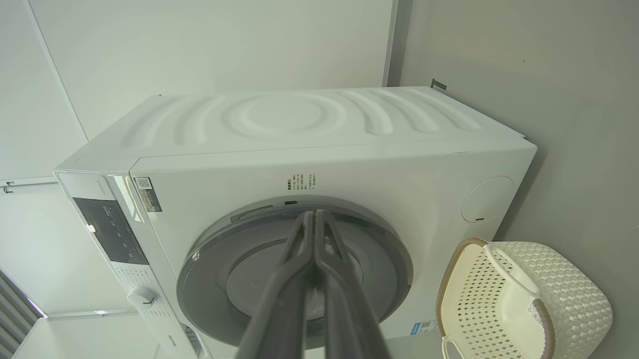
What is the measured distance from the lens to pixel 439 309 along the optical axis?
61.8 centimetres

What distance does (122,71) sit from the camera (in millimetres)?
870

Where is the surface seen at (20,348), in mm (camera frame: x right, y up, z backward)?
(-1339, -754, -1119)

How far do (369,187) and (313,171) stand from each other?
0.340ft

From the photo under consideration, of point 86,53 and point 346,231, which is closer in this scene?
point 346,231

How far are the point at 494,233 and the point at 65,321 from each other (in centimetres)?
180.7

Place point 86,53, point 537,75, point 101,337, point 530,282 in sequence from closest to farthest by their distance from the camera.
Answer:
point 530,282
point 537,75
point 86,53
point 101,337

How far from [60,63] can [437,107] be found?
1114mm

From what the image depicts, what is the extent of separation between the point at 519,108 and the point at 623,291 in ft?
1.164

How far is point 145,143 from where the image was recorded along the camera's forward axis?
0.460 m

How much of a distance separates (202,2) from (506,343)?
118.8cm

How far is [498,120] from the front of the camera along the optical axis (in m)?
0.609

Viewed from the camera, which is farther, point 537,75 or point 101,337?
point 101,337

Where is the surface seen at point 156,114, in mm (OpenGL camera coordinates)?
(-341, 136, -574)

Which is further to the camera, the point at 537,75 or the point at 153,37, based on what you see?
the point at 153,37

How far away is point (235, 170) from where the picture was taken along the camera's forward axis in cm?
41.6

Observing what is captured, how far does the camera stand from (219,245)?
1.438 feet

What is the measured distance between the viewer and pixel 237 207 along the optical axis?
46.0cm

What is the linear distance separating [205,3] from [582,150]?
98.4 centimetres

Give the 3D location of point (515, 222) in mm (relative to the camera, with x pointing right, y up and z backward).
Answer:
(408, -91, -569)

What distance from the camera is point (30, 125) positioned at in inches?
34.04

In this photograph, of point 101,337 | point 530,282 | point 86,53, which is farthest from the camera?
point 101,337

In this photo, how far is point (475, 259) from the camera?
54.7 centimetres
